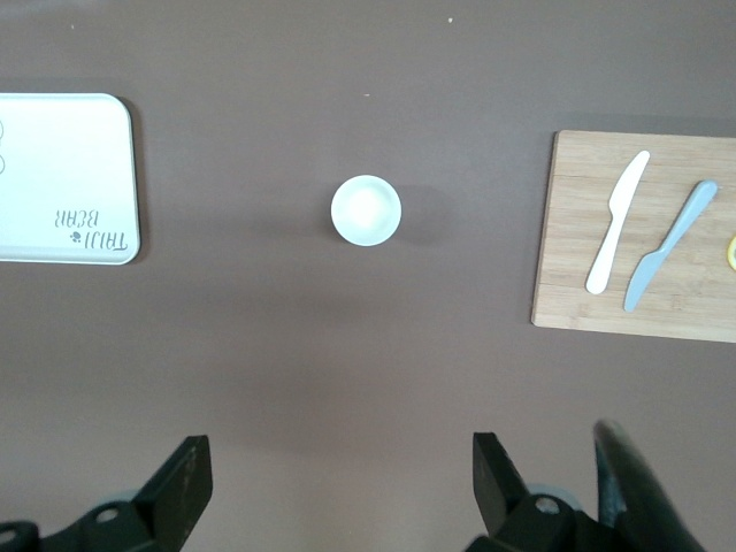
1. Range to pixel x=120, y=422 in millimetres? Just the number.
654
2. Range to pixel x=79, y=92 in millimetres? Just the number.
571
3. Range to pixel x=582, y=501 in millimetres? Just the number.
610
